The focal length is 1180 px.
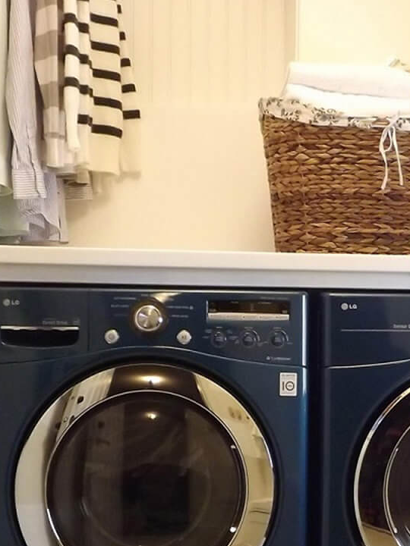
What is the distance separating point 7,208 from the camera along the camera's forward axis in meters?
2.78

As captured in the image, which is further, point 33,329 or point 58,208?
point 58,208

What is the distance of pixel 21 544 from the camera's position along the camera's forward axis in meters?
2.23

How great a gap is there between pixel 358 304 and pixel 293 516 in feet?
1.37

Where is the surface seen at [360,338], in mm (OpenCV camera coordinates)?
(298, 126, 2270)

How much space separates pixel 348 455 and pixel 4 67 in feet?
3.83

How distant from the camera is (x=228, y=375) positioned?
225 centimetres

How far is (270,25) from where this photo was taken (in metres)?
3.00

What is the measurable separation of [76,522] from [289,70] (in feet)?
3.29

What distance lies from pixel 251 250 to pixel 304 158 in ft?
1.86

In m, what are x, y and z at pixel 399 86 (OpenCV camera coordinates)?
(0.41, -0.39, 2.44)

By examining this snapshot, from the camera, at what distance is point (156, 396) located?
2.24 metres

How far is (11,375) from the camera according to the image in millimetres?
2232

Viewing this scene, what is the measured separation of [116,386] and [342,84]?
30.7 inches

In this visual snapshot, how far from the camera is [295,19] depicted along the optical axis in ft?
8.93

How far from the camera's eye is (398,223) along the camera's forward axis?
2432mm

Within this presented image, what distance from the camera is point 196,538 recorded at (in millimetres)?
2254

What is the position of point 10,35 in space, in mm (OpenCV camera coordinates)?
(-442, -541, 2686)

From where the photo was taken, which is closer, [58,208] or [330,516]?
[330,516]

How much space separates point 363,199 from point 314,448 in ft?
1.70
